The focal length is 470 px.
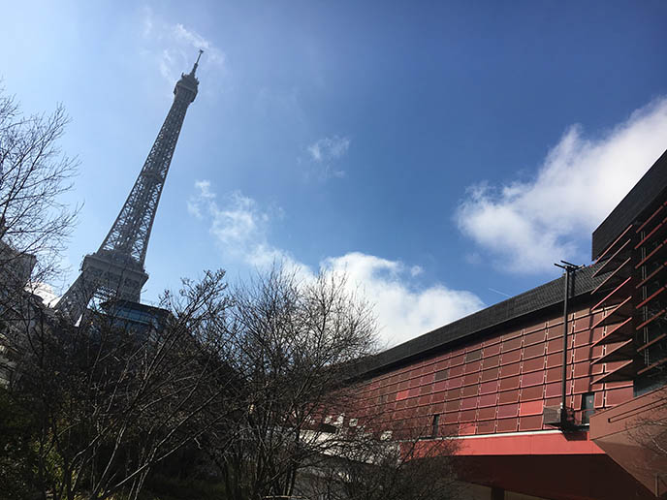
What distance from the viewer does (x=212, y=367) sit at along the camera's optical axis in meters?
11.6

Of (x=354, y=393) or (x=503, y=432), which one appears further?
(x=503, y=432)

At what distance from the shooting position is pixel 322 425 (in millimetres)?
14406

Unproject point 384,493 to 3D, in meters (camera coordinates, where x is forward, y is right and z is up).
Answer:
(13.60, 1.48, -7.09)

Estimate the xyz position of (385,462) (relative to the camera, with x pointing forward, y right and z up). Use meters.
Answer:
(14.55, 1.61, -6.62)

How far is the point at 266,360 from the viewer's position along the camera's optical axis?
1360 cm

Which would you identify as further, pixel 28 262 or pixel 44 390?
pixel 28 262

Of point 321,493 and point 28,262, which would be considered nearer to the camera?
point 28,262

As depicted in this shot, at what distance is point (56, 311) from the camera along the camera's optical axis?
12609 mm

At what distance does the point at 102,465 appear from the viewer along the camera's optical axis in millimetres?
17812

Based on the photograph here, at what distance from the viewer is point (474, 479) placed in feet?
78.5

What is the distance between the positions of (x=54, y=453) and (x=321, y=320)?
8.25 m

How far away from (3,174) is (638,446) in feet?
53.3

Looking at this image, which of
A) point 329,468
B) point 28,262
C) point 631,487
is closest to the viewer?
point 28,262

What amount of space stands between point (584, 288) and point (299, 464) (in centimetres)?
1510

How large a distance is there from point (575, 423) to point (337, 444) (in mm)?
10457

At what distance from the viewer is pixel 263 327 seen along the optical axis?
46.6 feet

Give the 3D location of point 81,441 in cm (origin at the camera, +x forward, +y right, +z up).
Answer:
(736, -396, -301)

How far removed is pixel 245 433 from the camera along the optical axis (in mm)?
12672

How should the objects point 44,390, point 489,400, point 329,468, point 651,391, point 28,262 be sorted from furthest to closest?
point 489,400
point 329,468
point 651,391
point 28,262
point 44,390

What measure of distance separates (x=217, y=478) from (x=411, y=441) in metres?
12.9

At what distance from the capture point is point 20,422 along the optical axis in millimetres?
13727

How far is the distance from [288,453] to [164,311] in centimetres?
498
